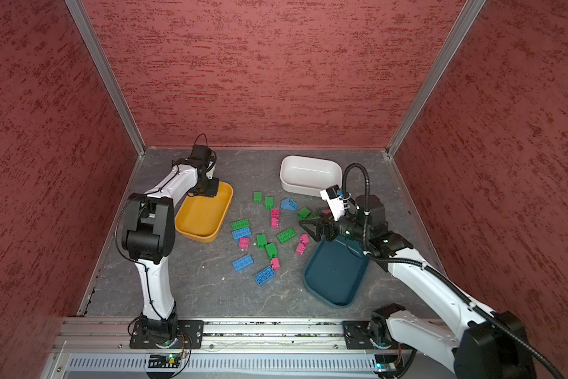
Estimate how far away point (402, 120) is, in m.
1.16
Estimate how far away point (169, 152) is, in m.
1.24
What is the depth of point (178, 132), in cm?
121.5
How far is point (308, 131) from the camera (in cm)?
120.9
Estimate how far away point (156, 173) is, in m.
1.16
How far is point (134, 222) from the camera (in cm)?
54.4
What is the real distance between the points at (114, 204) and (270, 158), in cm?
68.9
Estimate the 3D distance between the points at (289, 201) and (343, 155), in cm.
40.3
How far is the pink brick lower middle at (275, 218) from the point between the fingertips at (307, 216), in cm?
19.2
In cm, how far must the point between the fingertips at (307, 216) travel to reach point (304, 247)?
15.6
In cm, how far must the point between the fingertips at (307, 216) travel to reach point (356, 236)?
16.5
